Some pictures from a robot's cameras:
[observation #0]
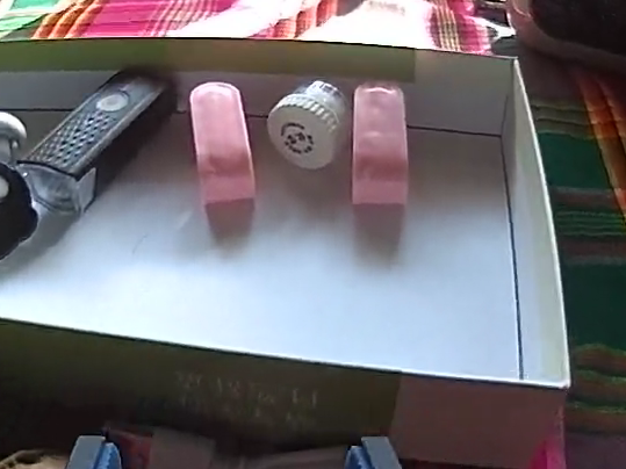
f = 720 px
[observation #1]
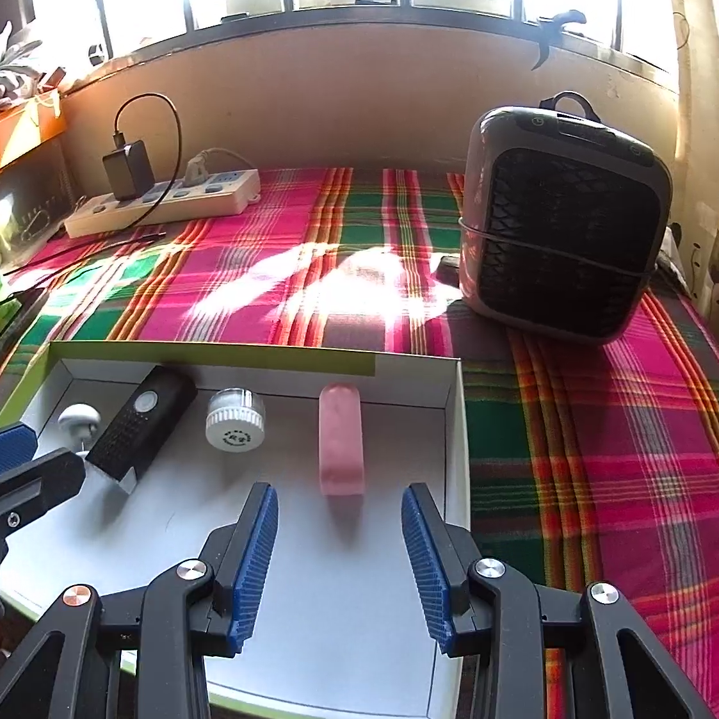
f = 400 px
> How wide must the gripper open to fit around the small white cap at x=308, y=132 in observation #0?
2.7 cm
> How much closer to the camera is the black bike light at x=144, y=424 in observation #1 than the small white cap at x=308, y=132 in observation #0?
6.9 cm
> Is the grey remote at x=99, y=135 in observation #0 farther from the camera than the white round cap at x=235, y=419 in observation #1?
Yes
